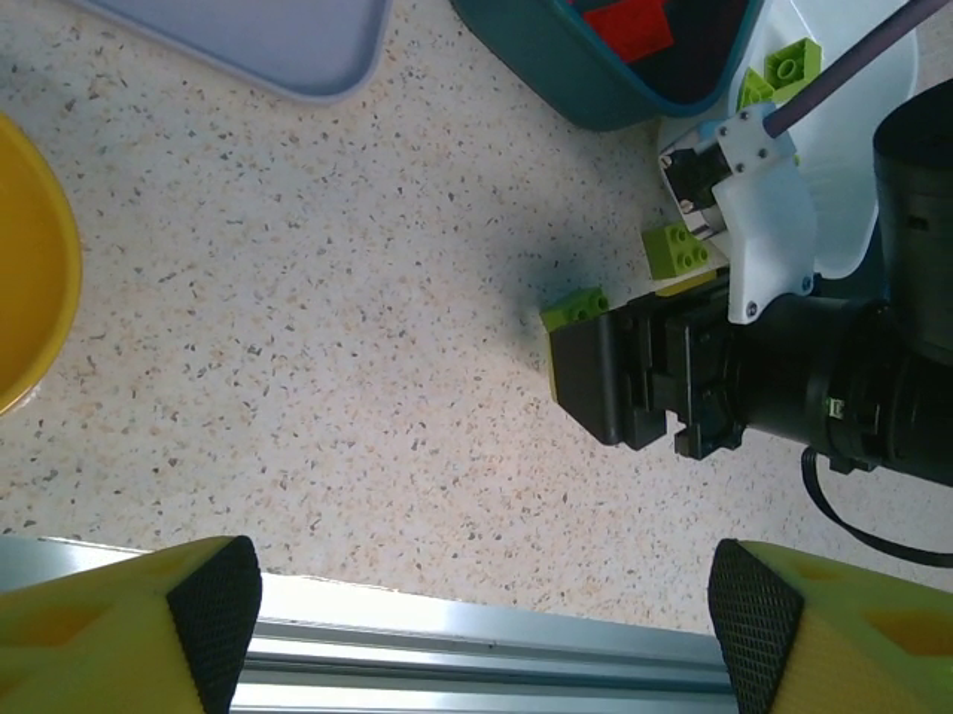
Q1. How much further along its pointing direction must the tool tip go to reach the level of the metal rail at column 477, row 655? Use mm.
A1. Approx. 128 mm.

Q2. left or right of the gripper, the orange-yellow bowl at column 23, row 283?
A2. Left.

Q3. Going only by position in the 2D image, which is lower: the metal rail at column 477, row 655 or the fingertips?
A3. The metal rail at column 477, row 655.

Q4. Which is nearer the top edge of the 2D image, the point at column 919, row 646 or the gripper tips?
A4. The gripper tips.

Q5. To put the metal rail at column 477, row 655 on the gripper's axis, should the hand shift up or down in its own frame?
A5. Down.

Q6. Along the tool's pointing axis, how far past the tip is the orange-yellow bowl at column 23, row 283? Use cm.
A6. Approx. 9.3 cm.

